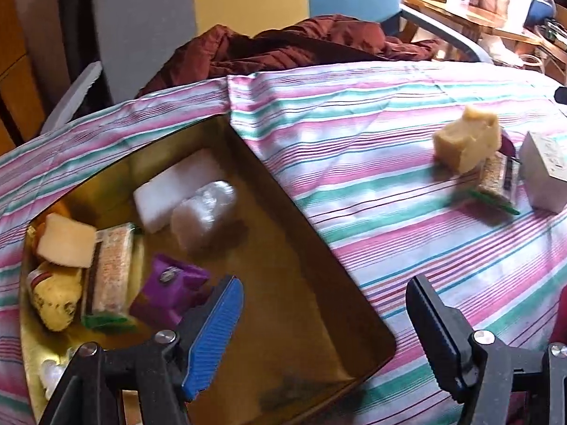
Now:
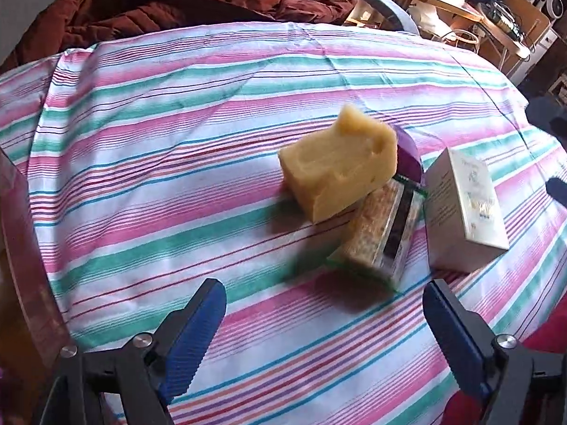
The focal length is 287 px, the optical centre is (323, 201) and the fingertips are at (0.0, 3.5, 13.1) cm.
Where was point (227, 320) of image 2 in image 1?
[418, 225]
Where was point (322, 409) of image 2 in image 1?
[483, 283]
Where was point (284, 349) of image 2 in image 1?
[454, 243]
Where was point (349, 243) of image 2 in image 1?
[482, 183]
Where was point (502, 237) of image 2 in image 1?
out of view
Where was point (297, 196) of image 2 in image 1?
[446, 159]
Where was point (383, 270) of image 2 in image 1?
[505, 196]
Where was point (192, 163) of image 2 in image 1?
[373, 143]
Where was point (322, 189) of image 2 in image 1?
[465, 146]
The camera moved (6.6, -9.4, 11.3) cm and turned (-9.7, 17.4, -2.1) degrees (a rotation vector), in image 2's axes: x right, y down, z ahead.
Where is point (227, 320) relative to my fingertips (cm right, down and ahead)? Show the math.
Match in image 1: (418, 225)
Lens distortion: too large to triangulate
Depth ≈ 15.8 cm
Right of the camera ≈ -5.9 cm
Down from the camera ≈ 7.3 cm
Offset = (right, down, depth) - fingertips = (-5.9, 7.3, 15.8) - (0.0, 3.5, 13.1) = (-5.9, 3.8, 2.7) cm
Would the fingertips close on that exact spot? no
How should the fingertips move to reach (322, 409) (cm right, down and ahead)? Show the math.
Match in image 1: (483, 283)
Lens distortion: too large to triangulate
Depth ≈ 14.3 cm
Right of the camera ≈ -0.1 cm
Down from the camera ≈ 12.9 cm
Offset = (right, down, depth) - fingertips = (-0.1, 12.9, 14.3) - (0.0, 3.5, 13.1) = (-0.1, 9.4, 1.2) cm
Would the fingertips close on that exact spot? no
